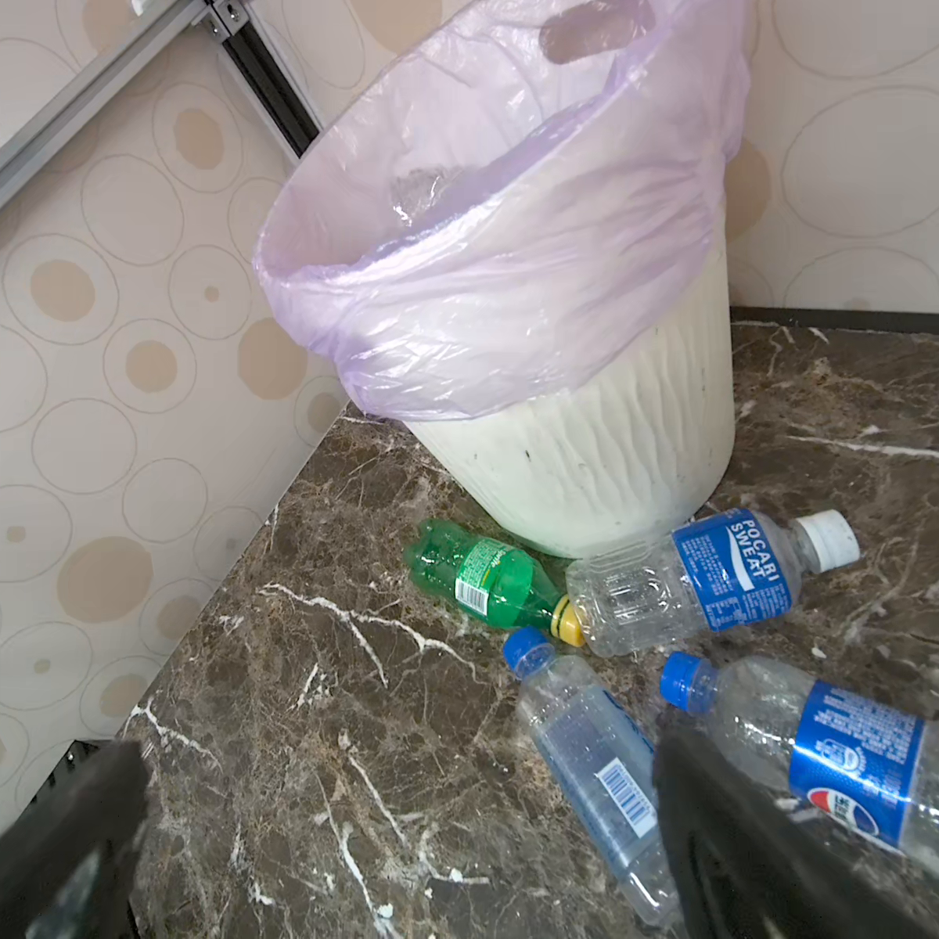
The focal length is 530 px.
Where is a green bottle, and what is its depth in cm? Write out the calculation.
Pixel: (481, 573)
Endpoints: (483, 622), (514, 546)
Size in pixels = sqrt((514 - 483)**2 + (622 - 546)**2) = 82 px
True size ~ 5.9 cm
Depth = focal length * true size / size in pixels = 530 * 5.9 / 82 = 38.1 cm
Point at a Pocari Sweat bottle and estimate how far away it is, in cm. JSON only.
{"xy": [708, 581], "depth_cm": 31.2}
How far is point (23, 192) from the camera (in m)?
0.512
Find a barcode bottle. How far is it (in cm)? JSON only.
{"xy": [595, 757], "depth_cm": 29.8}
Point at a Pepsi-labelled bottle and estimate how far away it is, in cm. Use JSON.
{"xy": [868, 757], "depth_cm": 23.8}
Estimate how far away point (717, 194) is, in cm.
25.0
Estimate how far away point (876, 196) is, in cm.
37.4
